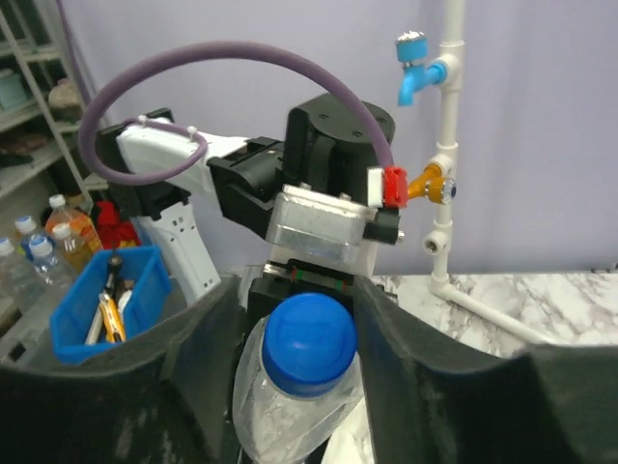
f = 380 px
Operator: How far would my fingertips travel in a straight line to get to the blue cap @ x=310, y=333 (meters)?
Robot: 0.034 m
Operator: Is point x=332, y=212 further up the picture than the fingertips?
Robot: yes
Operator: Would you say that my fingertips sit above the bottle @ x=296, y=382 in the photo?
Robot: yes
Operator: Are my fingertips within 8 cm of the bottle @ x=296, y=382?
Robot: yes
